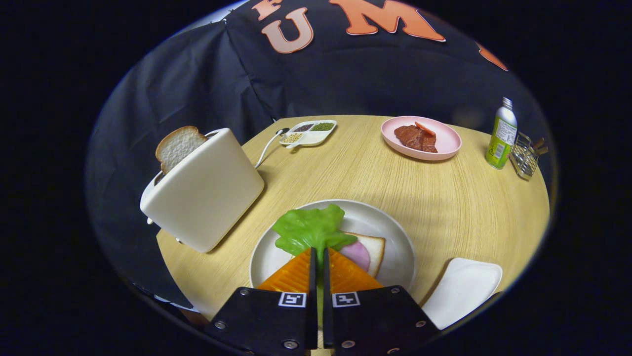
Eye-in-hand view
The depth of the condiment dish seen at (308,132) is 45.8 centimetres.
The camera's distance to the white plate seen at (395,232) comes out to 17.7 centimetres.
The round wooden table seen at (375,178) appears at a camera distance of 28.1 centimetres.
